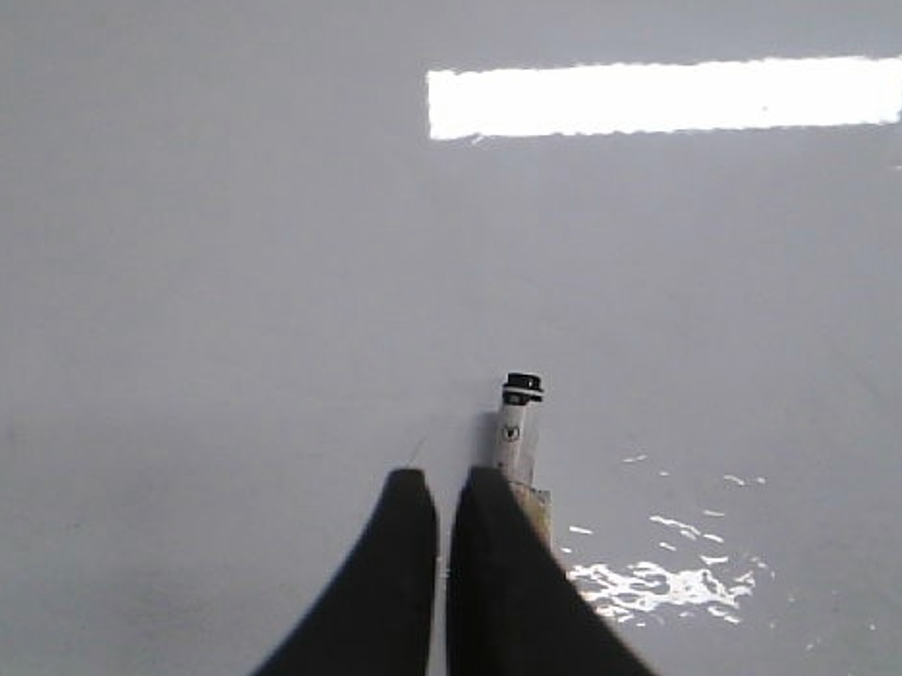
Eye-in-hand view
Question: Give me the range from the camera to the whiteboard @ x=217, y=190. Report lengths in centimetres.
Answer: 38.9 centimeters

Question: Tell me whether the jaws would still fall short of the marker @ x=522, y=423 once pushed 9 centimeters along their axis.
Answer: Yes

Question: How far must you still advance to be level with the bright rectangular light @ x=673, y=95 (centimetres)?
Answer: 31.5 centimeters

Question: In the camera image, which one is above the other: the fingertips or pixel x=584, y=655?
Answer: The fingertips

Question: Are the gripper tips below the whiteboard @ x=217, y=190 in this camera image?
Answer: Yes

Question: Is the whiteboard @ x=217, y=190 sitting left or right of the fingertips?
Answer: Left

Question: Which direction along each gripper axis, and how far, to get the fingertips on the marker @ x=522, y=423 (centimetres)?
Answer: Right 3.1 centimeters, down 10.5 centimeters, forward 20.9 centimeters

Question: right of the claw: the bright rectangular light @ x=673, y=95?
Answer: Yes

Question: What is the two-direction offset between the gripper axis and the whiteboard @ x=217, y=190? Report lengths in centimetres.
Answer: Left 9.0 centimeters, down 3.5 centimeters

